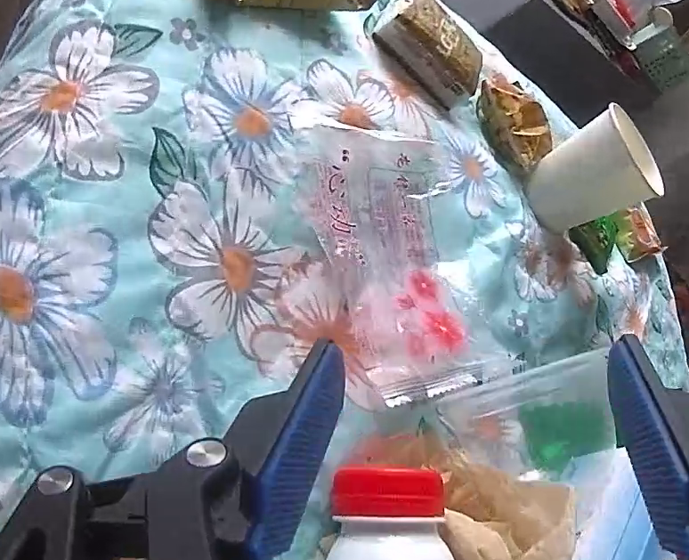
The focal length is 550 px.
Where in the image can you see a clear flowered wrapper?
(389, 253)

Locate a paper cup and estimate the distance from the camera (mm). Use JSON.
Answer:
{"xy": [598, 173], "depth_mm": 325}

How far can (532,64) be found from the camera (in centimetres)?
102.8

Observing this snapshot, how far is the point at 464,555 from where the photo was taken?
178mm

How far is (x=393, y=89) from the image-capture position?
0.295 meters

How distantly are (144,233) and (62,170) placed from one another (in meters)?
0.038

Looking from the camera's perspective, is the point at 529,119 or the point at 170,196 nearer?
the point at 170,196

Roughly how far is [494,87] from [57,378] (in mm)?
326

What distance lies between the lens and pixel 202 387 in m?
0.187

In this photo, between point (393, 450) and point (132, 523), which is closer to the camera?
point (132, 523)

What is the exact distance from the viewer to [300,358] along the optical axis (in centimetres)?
21.5

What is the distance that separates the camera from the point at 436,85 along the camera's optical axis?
32.6cm

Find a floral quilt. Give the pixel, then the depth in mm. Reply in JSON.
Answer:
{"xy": [60, 182], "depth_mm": 170}

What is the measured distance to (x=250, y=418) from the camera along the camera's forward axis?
0.097m

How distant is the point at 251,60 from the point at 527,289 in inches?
8.24

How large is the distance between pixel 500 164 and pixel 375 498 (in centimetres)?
25.1

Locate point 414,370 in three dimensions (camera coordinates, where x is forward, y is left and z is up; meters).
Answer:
(0.238, -0.030, -0.040)

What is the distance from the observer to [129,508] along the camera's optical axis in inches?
3.04

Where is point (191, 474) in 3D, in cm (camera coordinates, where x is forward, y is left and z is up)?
(8.0, 2.5, -3.0)

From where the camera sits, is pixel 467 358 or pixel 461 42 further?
pixel 461 42
